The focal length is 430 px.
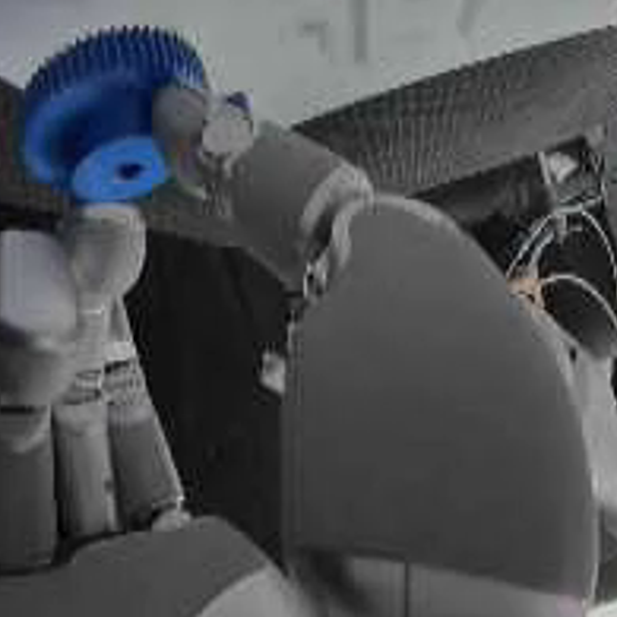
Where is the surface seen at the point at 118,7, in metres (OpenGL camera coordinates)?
(-0.070, 0.096, -0.140)

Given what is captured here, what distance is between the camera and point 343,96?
0.937 feet

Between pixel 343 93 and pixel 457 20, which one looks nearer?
pixel 457 20

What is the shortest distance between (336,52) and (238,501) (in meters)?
1.267

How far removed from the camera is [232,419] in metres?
1.361

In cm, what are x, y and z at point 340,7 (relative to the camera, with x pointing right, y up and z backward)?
(2.1, 11.5, -19.0)

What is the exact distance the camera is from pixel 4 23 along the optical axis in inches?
4.66

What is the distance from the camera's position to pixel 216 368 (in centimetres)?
132.8

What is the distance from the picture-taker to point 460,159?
558 mm

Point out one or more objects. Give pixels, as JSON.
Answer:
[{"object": "gear", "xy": [112, 115]}]

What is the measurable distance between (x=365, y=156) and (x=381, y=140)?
3.4cm

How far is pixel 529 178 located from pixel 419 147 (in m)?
1.063

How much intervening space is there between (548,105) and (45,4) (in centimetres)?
49.2

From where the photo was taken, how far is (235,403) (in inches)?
55.15

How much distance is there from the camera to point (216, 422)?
1274mm

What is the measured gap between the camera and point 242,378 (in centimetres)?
146.1
